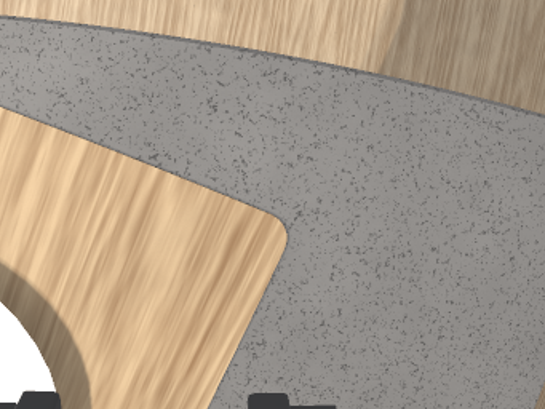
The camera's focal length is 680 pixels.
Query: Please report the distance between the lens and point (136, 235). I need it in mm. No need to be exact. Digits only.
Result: 355
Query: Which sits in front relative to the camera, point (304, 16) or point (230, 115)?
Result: point (230, 115)
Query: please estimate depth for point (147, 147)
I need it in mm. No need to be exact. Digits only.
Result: 345
